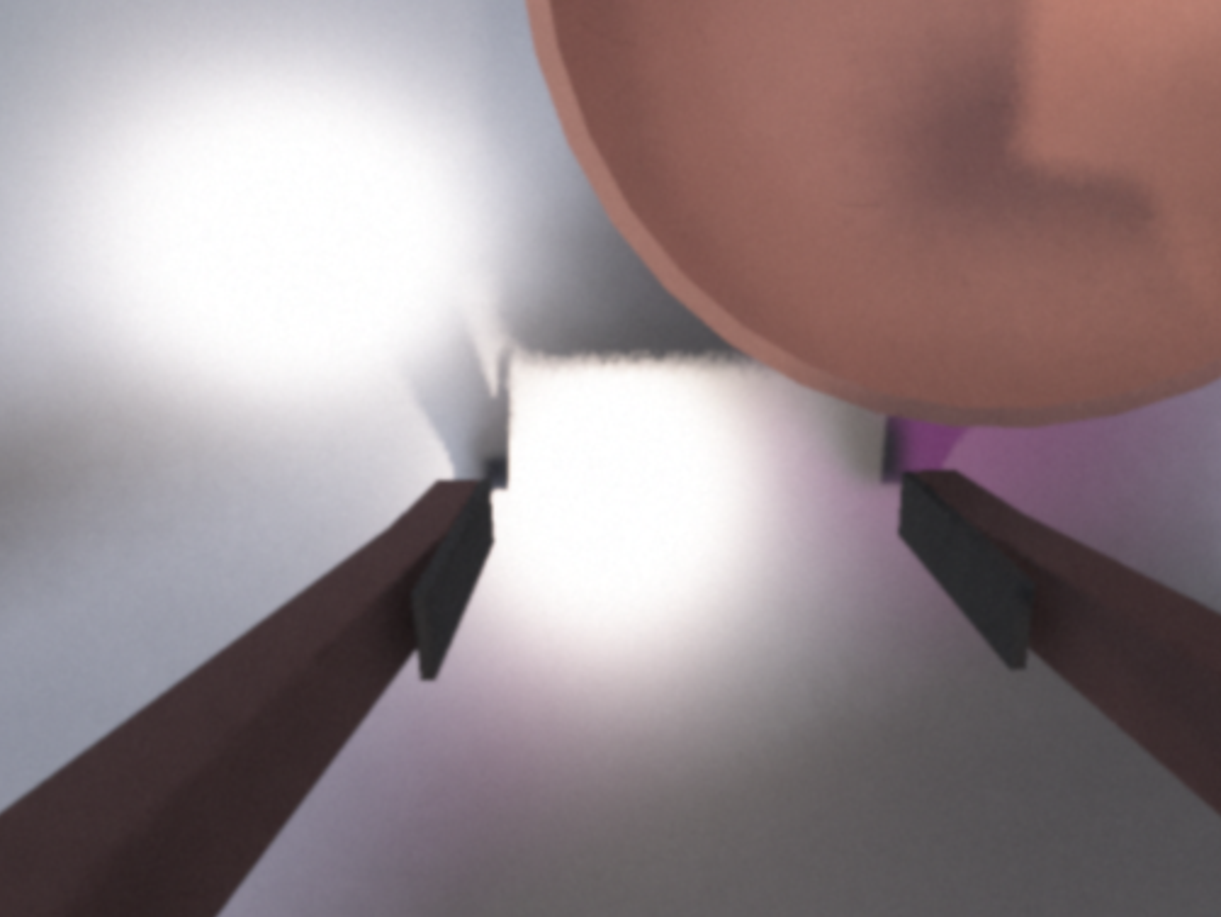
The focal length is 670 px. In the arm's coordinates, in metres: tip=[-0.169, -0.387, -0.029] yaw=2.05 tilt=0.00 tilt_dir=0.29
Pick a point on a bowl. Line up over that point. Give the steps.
Bowl: pixel (983, 66)
Where the gripper would land: (690, 481)
Offset right in the image ≈ 0.049 m
Offset up in the image ≈ 0.076 m
Image right, in the arm's axes = (cos(yaw), sin(yaw)) = (cos(2.05), sin(2.05)) = (-0.461, 0.887)
Image up, in the arm's axes = (-sin(yaw), cos(yaw)) = (-0.887, -0.461)
Move = offset right × image right + offset up × image up = 0.049 × (-0.461, 0.887) + 0.076 × (-0.887, -0.461) = (-0.090, 0.008) m
Target = tip + move = (-0.169, -0.387) + (-0.090, 0.008) = (-0.259, -0.379) m
Length of the move = √((-0.090)² + 0.008²) = 0.090 m
Lined up before the move (within 0.02 m)? 0.090 ≥ 0.02, so no
